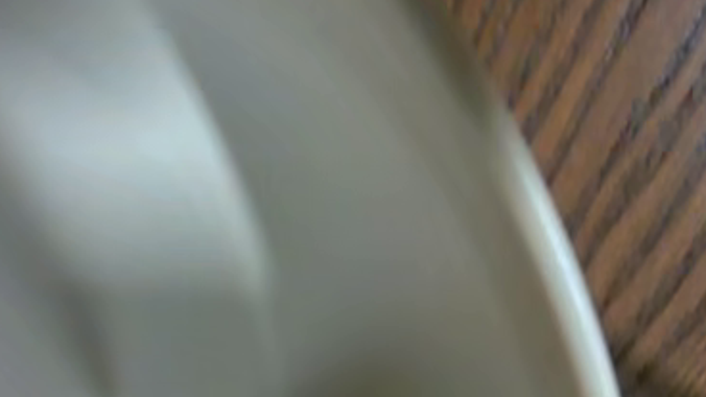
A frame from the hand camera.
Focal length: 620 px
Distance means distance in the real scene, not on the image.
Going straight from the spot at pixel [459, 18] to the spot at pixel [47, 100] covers 2.2 in.
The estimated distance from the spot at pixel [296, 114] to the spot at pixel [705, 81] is 2.0 in.
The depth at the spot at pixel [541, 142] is 3.2 in.
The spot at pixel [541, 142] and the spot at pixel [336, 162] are 1.1 in apart.
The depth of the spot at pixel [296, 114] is 3.3 in.
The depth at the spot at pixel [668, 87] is 3.0 in.
